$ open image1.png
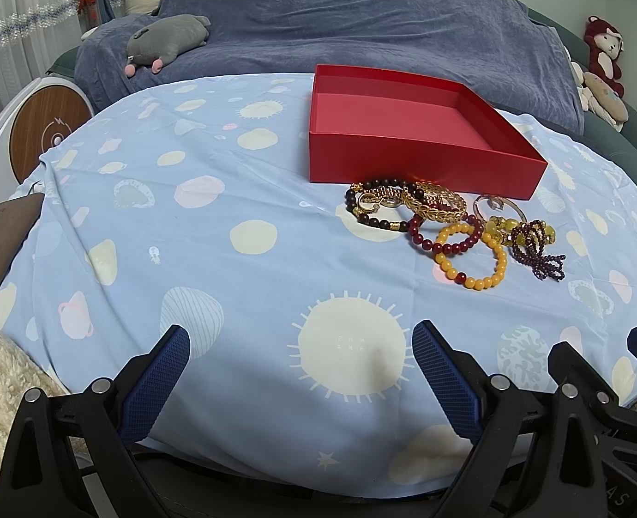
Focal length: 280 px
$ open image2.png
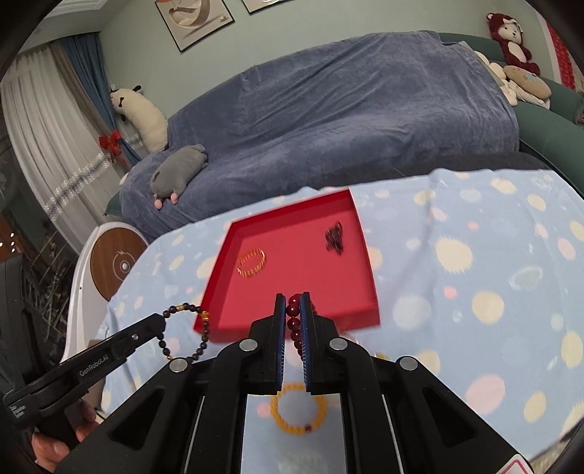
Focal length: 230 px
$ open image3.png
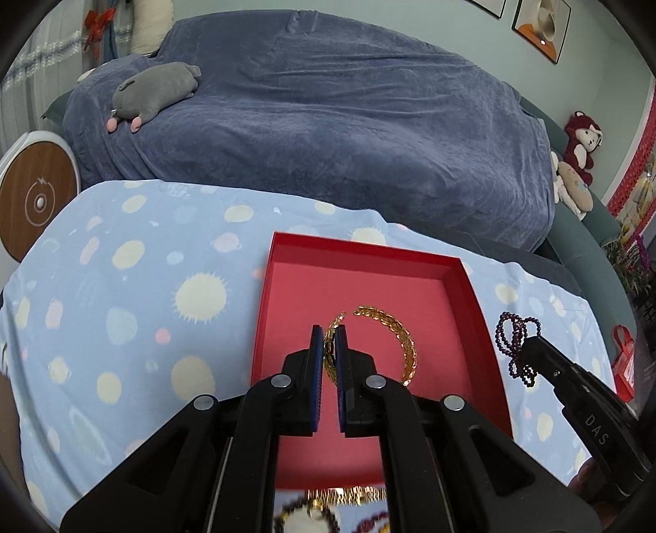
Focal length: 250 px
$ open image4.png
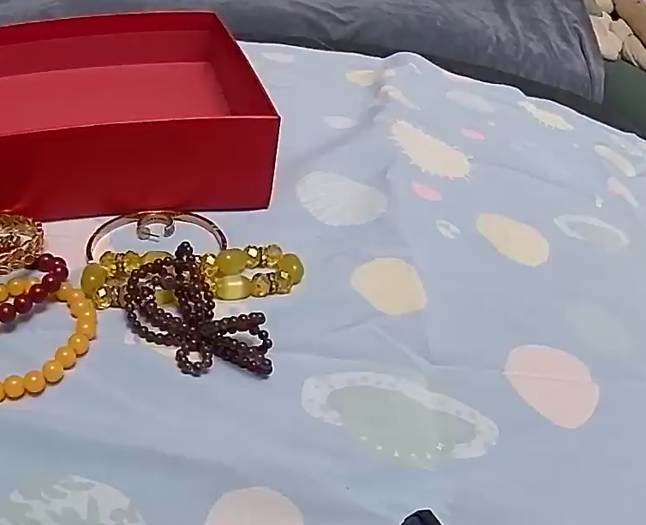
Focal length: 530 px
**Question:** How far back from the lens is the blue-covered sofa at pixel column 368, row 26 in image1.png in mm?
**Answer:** Maybe 926 mm.

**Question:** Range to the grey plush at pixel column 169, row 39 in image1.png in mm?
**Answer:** It's about 760 mm away.

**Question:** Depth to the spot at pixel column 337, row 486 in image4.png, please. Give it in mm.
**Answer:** It's roughly 154 mm from the lens.

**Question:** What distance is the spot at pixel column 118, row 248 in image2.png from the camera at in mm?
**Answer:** Approximately 980 mm.

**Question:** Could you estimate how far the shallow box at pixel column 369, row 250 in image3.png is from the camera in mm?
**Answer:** Depth: 291 mm.

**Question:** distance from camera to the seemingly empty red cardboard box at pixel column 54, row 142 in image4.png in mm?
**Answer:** I'd say 208 mm.

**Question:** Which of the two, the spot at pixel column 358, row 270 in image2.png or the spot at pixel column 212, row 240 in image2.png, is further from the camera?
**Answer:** It's the spot at pixel column 212, row 240 in image2.png.

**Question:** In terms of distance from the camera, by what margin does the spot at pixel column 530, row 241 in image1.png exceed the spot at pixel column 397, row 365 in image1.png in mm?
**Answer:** The spot at pixel column 530, row 241 in image1.png is farther by 51 mm.

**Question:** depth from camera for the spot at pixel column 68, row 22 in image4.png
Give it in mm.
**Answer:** Around 374 mm.

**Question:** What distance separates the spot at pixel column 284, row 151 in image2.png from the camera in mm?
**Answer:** The camera is 959 mm from the spot at pixel column 284, row 151 in image2.png.

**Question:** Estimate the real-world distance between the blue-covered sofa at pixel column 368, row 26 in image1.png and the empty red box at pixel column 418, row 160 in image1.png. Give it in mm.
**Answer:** Roughly 1178 mm in a straight line.

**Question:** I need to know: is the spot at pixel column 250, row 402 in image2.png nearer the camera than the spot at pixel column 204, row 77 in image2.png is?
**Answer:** Yes

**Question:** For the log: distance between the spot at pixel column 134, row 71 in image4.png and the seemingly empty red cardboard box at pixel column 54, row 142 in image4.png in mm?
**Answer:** I get 225 mm.

